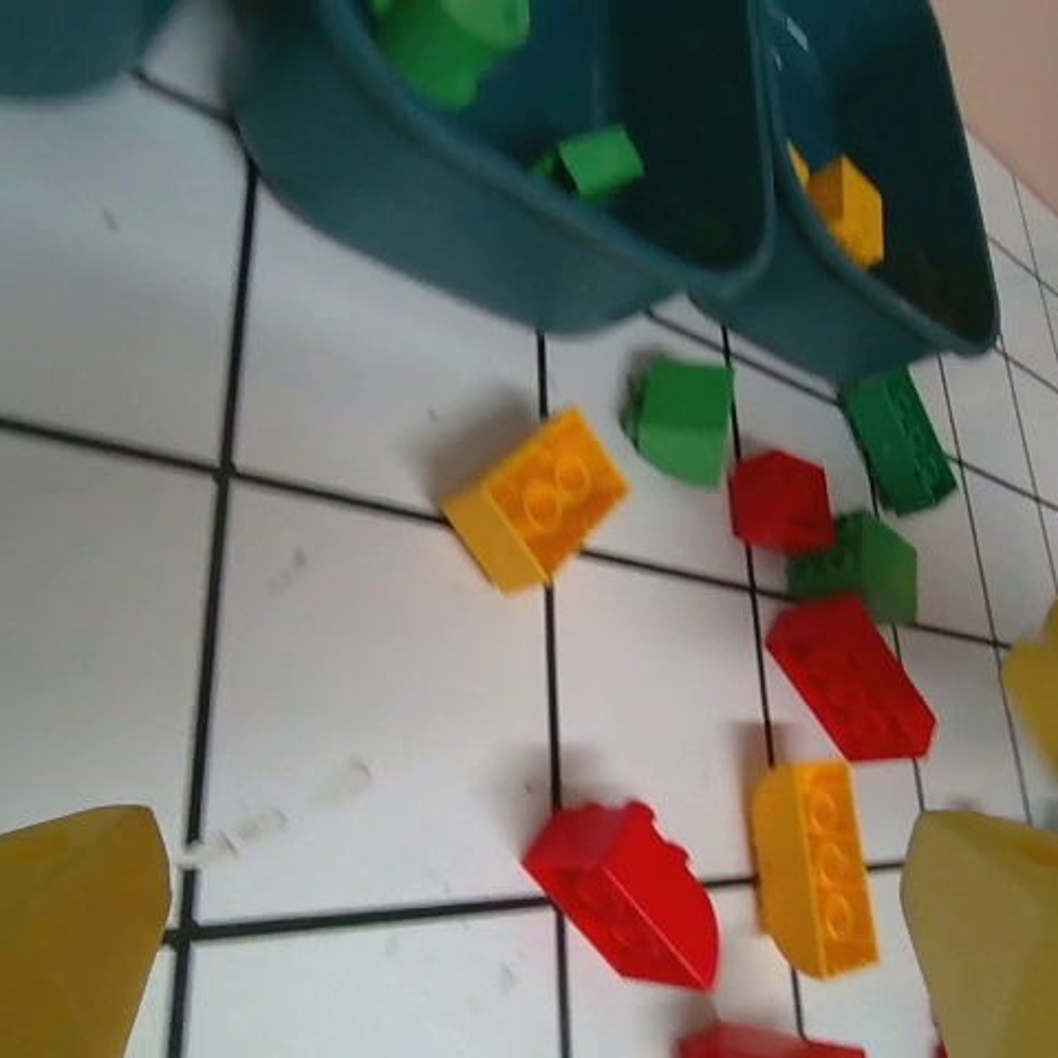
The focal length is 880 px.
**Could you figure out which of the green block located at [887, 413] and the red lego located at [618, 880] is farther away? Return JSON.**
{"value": "green block"}

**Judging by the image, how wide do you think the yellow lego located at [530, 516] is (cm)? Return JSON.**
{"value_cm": 3.1}

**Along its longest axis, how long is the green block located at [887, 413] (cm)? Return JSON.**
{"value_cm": 6.2}

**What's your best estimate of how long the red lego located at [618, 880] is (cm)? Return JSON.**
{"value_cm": 5.5}

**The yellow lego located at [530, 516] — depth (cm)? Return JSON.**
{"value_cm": 23.4}

